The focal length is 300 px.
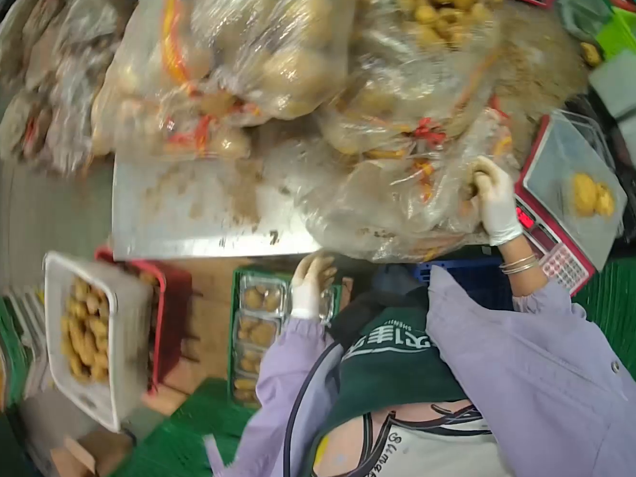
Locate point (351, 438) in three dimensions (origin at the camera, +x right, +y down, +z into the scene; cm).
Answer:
(2.6, 16.9, 20.7)

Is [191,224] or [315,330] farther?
[191,224]

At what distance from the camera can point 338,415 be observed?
243 millimetres

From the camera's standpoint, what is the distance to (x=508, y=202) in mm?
318

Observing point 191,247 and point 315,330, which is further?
point 191,247

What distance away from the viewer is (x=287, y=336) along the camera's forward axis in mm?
424

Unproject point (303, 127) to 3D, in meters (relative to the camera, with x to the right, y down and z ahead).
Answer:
(-0.032, -0.227, 0.572)

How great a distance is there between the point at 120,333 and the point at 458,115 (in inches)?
43.17

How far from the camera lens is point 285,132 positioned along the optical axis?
1.898 feet

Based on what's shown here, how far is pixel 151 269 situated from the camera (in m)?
1.032

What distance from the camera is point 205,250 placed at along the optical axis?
0.595 m

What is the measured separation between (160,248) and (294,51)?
0.530m

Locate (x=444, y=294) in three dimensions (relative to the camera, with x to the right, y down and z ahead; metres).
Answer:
(0.177, 0.080, 0.382)

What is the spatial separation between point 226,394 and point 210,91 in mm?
1175

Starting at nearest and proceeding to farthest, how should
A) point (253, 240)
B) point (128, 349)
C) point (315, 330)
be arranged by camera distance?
point (315, 330), point (253, 240), point (128, 349)

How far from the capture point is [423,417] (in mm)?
205

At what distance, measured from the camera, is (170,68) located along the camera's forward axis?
0.256 m

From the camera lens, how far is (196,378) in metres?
1.374

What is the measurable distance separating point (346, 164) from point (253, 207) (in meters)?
0.205

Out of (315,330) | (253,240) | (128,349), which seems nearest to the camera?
(315,330)

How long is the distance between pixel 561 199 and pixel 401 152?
335 mm

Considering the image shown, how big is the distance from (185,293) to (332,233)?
3.324 ft
